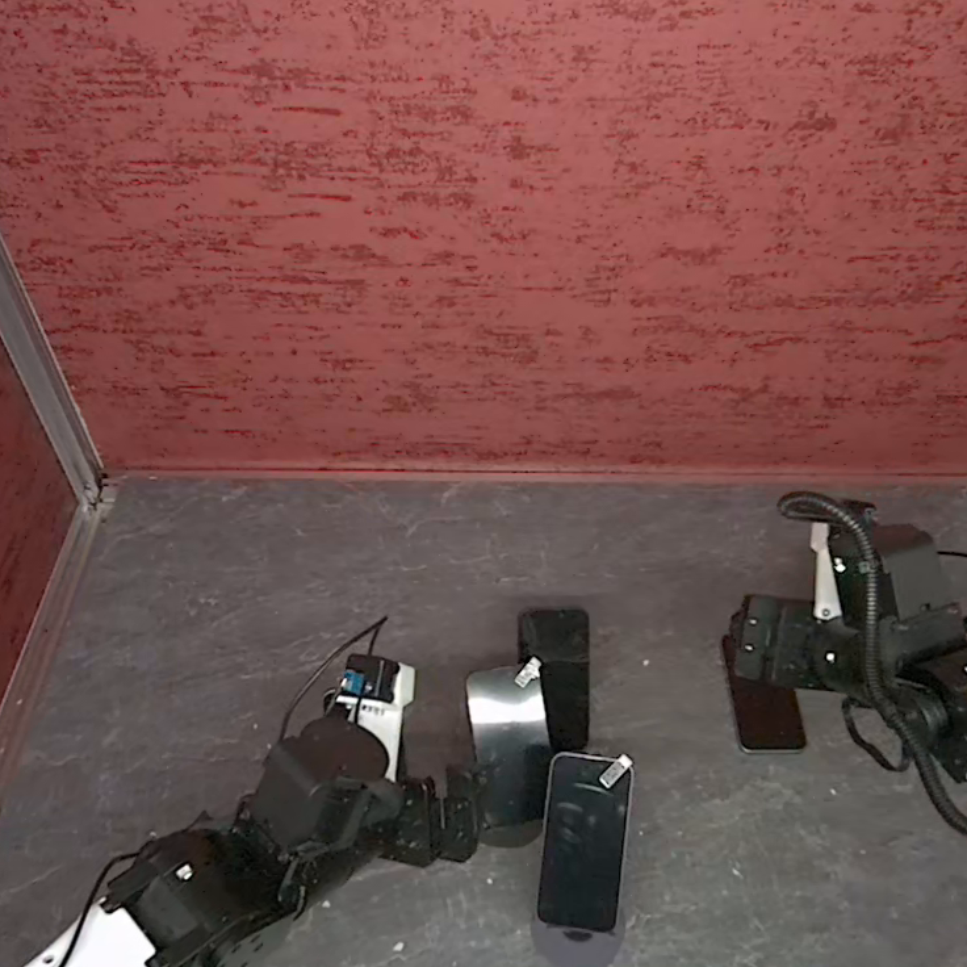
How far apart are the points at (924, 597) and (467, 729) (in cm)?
43.2
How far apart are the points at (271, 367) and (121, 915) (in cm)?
74.6
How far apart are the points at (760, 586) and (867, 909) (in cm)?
38.4
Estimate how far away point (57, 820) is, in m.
0.940
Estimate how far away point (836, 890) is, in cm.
89.8
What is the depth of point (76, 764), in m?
0.977
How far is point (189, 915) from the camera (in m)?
0.522
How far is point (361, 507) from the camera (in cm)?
120.4
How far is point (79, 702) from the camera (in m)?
1.028
